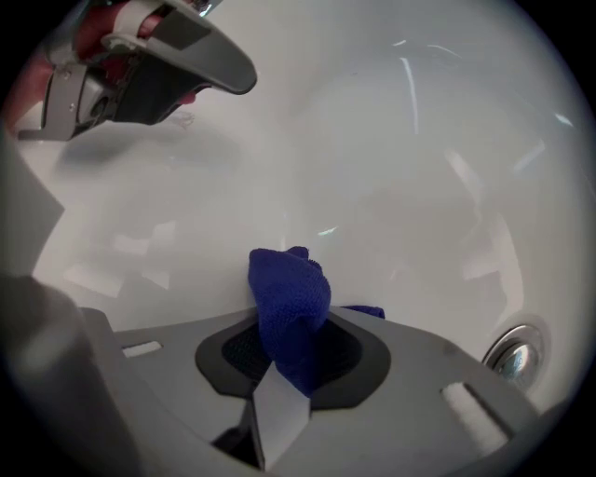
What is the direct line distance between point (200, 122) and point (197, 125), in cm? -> Approximately 0.9 cm
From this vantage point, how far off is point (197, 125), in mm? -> Approximately 152 mm
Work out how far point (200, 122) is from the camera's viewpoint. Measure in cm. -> Approximately 15.6 cm
